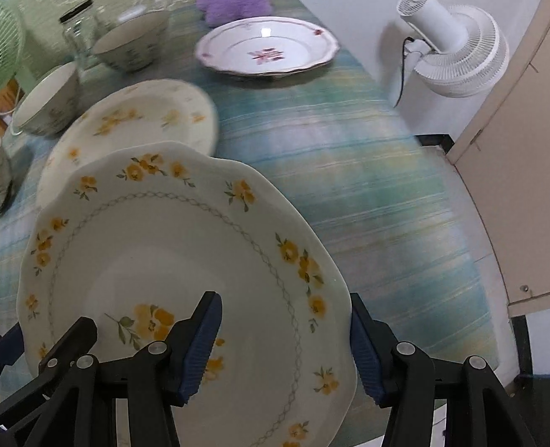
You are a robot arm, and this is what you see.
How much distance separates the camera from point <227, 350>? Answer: about 12.3 centimeters
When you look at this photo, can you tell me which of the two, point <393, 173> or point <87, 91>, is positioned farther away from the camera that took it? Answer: point <87, 91>
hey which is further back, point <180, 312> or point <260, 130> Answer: point <260, 130>
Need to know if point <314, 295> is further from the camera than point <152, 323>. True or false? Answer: false
